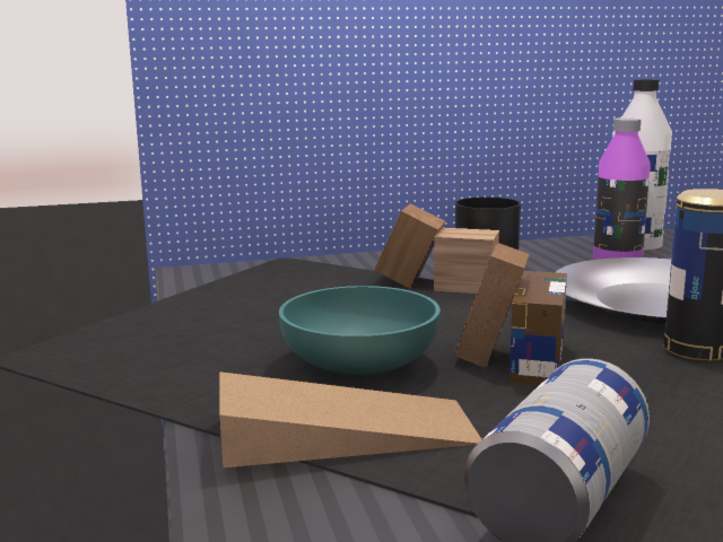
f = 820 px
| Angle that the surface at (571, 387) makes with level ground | 0° |
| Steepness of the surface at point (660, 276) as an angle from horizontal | 21° |
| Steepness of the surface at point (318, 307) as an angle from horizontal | 77° |
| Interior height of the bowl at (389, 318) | 4.5 cm |
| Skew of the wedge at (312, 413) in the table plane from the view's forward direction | 81° |
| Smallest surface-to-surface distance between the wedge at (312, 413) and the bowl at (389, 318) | 2.6 cm |
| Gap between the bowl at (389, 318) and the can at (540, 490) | 12.1 cm |
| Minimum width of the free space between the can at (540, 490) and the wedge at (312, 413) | 3.9 cm |
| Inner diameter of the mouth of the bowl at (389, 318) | 12.2 cm |
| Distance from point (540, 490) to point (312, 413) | 17.3 cm |
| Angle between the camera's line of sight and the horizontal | 15° |
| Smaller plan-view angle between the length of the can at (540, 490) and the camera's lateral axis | 57° |
